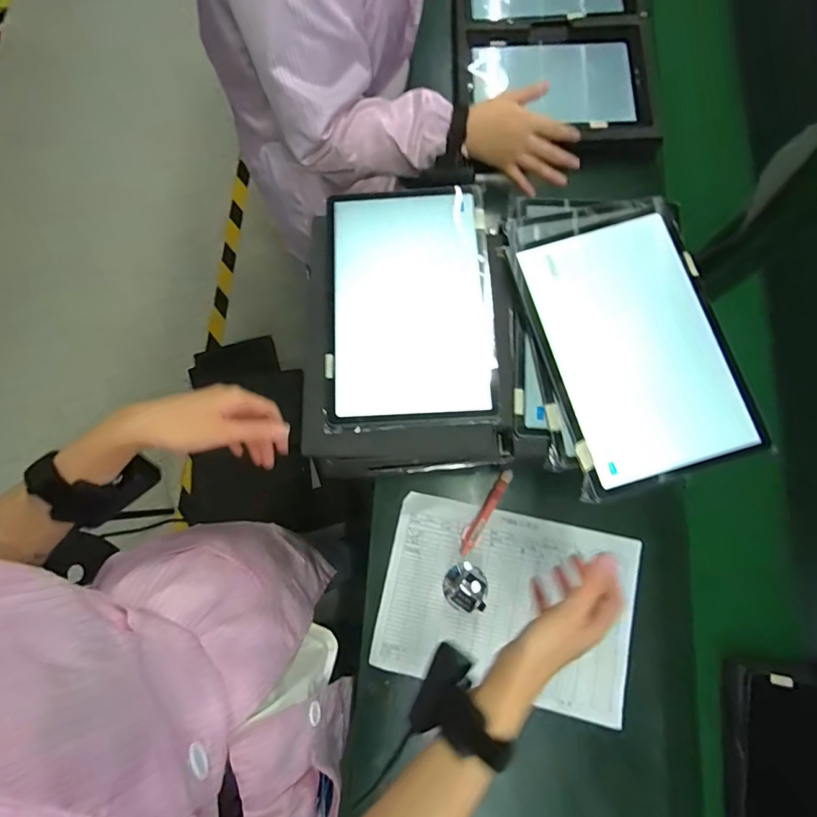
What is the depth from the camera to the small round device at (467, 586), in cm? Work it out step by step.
Opposite edges: (466, 560), (466, 612)
Actual size across the view ≈ 6.1 cm
Apparent size = 612 - 560 = 52 px
Focal length ≈ 460 px
Depth = focal length · actual size / apparent size = 460 · 6.1 / 52 = 54.0 cm
